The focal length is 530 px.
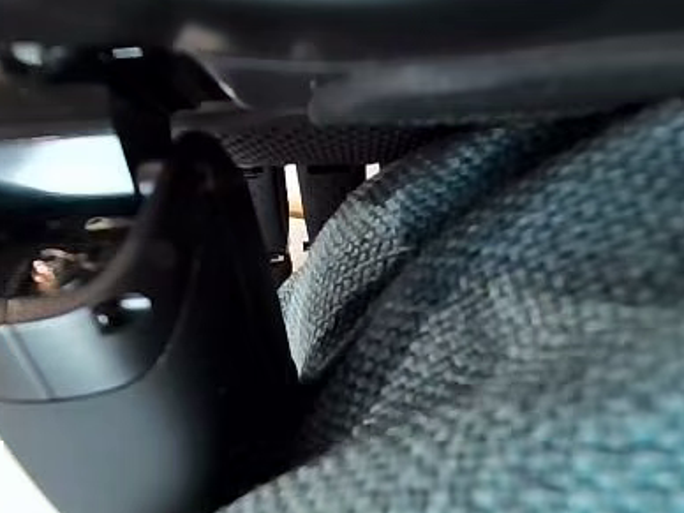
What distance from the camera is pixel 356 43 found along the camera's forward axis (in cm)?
5.2

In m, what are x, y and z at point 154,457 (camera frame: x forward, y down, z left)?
(0.061, 0.024, 0.022)

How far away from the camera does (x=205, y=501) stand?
0.211 feet

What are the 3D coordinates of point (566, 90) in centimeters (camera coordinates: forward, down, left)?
(5.6, -1.7, -2.3)

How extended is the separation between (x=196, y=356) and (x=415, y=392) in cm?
2.5

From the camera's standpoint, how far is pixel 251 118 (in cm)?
7.5

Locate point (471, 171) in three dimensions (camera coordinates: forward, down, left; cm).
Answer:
(6.9, -1.1, -1.7)

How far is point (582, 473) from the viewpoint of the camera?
4.4cm

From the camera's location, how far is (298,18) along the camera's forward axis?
1.95 inches

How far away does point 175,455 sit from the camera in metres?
0.061

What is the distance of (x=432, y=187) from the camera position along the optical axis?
70mm

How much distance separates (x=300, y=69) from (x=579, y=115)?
32mm

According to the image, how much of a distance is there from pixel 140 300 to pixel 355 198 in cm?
3.7

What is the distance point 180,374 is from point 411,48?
4.1 cm

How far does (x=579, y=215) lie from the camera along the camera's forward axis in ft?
0.189

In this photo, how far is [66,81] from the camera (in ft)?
0.181

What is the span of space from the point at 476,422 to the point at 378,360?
17 mm
